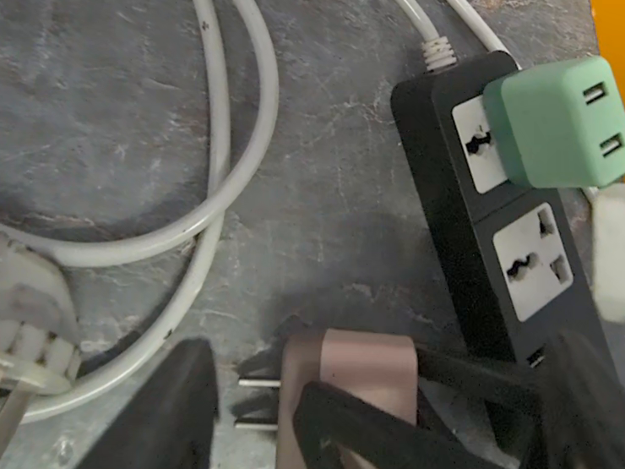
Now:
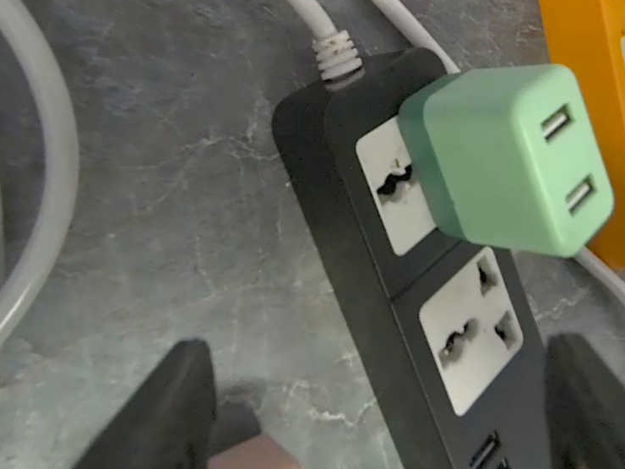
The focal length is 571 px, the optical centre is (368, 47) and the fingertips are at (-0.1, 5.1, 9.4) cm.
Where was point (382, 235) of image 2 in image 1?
[468, 176]
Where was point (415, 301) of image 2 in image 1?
[491, 228]
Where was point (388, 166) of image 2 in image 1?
[473, 130]
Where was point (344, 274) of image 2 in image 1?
[438, 209]
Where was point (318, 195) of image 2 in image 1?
[422, 148]
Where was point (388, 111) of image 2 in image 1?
[475, 90]
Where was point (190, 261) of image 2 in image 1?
[334, 184]
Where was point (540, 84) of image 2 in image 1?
[582, 65]
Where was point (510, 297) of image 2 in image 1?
[563, 244]
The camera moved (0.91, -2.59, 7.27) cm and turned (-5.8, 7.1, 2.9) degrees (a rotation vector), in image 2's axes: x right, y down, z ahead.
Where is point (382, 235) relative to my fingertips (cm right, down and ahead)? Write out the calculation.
Match in image 1: (468, 176)
Lens distortion: small
With the camera's turn undone = (468, 176) rotated by (5.8, -7.1, -2.9) degrees = (400, 112)
Disparity in y = 112 - 235 = -123 px
Pixels from centre = 112 - 47 = 65 px
Depth = (focal length * move down - pixels from centre * move ahead) / disparity = (571 * (-2.59) - 65 * 7.27) / (-123) = (-1478.89 - 472.55) / (-123) = -1951.44 / (-123) = 15.9 cm
Right of the camera ≈ 0.4 cm
Down from the camera ≈ 4.9 cm
From the fingertips = (right, down, depth) - fingertips = (0.4, 4.9, 15.9) - (-0.1, 5.1, 9.4) = (0.5, -0.2, 6.5) cm
If I closed now, would that point be between the fingertips? no
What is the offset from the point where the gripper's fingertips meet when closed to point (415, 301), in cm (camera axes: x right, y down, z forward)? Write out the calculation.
Match in image 1: (491, 228)
Lens distortion: small
With the camera's turn undone = (491, 228) rotated by (5.8, -7.1, -2.9) degrees = (423, 159)
Disparity in y = 159 - 301 = -142 px
Pixels from centre = 159 - 47 = 112 px
Depth = (focal length * move down - pixels from centre * move ahead) / disparity = (571 * (-2.59) - 112 * 7.27) / (-142) = (-1478.89 - 814.24) / (-142) = -2293.13 / (-142) = 16.1 cm
Right of the camera ≈ 1.3 cm
Down from the camera ≈ 6.7 cm
From the fingertips = (right, down, depth) - fingertips = (1.3, 6.7, 16.1) - (-0.1, 5.1, 9.4) = (1.4, 1.6, 6.7) cm
If I closed now, would that point be between the fingertips? no
